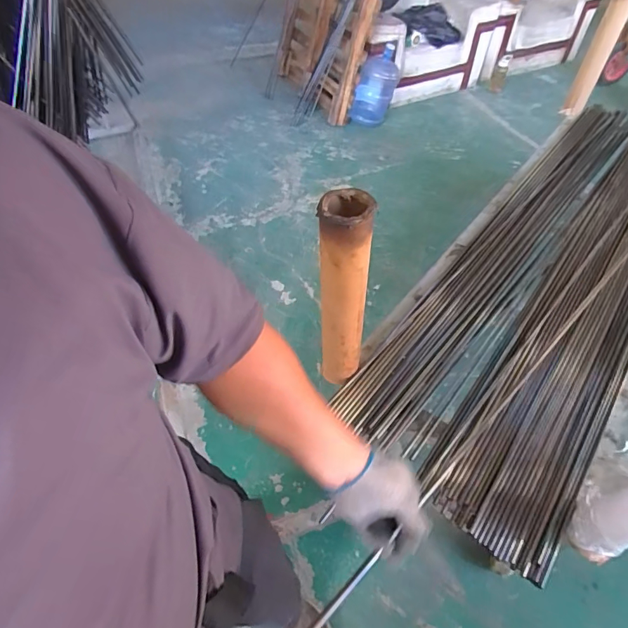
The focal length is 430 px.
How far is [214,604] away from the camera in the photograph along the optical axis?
1.242 feet

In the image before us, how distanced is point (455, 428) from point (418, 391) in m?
0.121

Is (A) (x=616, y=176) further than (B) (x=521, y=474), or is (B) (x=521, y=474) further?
(A) (x=616, y=176)

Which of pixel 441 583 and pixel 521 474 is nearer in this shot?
pixel 521 474

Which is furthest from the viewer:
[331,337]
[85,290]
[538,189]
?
[538,189]

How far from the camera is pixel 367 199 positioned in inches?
27.50

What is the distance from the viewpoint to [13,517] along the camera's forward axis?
0.564 ft

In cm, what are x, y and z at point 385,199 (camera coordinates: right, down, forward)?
(40.8, -65.5, 243.3)

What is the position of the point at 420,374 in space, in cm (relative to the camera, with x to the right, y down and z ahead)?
(27.6, 15.7, 110.5)

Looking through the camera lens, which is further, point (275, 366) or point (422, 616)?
point (422, 616)

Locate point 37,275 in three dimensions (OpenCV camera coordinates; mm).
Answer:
(-125, -17, 192)

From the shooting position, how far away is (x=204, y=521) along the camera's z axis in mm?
381

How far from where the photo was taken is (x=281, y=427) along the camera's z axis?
18.50 inches

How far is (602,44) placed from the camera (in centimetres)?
170.9

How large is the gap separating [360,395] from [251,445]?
0.616 m

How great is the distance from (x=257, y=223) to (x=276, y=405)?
192.5 centimetres

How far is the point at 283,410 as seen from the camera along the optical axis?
46.7 cm

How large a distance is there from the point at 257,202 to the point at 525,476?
1899mm

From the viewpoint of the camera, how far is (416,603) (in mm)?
1247

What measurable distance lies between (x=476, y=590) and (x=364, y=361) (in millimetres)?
791

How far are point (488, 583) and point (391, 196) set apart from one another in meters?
1.905

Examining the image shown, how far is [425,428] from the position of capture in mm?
1013

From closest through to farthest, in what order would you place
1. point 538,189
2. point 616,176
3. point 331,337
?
point 331,337
point 538,189
point 616,176
